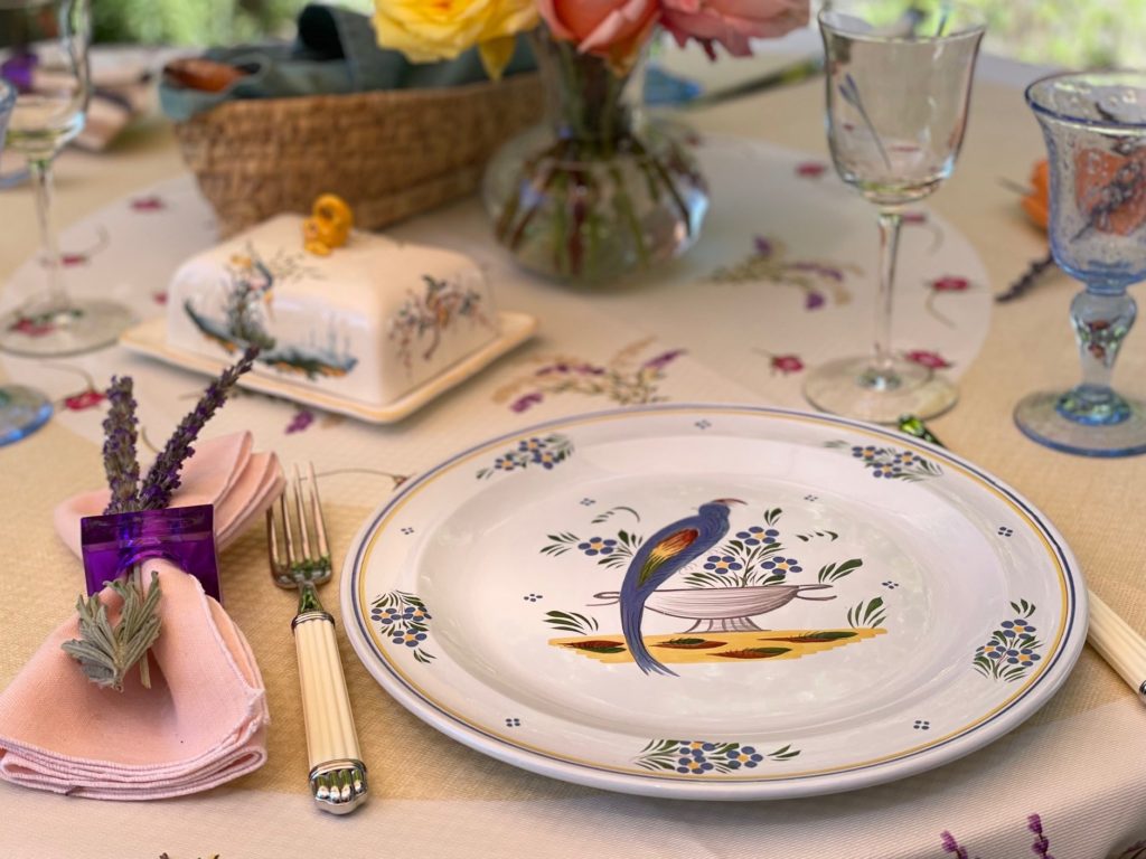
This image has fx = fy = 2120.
**Of the folded napkin @ <200, 483> and the woven straw basket, which one is farther from the camera?**
The woven straw basket.

**length the hand-painted floral butter dish please
Roughly is fine.**
20 centimeters.

**To pick up the glass flower vase, how wide is it across? Roughly is fine.**
13 centimeters.

**Can u tell how long the dinner plate @ <714, 601> is
Roughly is fine.**
30 centimeters.

